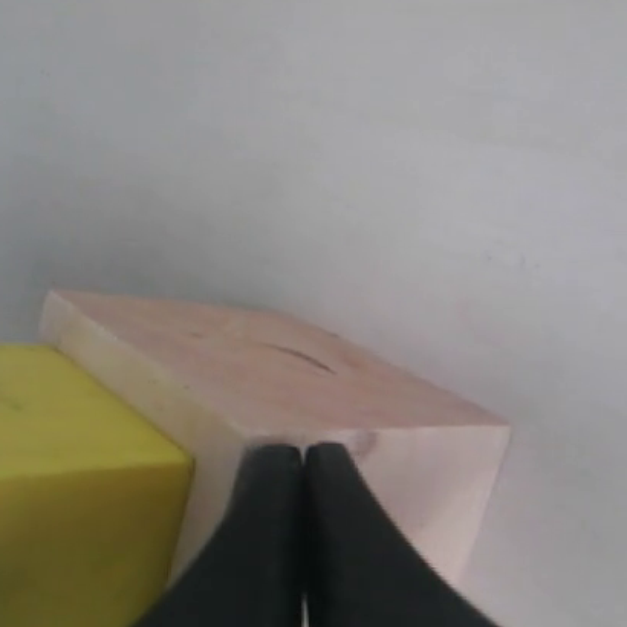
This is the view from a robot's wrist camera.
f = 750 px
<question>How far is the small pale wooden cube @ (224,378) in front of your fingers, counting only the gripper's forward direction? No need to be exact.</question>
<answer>0.03 m.</answer>
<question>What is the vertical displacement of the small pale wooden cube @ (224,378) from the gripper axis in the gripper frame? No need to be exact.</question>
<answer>Up: 0.01 m.</answer>
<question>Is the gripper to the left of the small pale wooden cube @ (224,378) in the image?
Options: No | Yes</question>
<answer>No</answer>
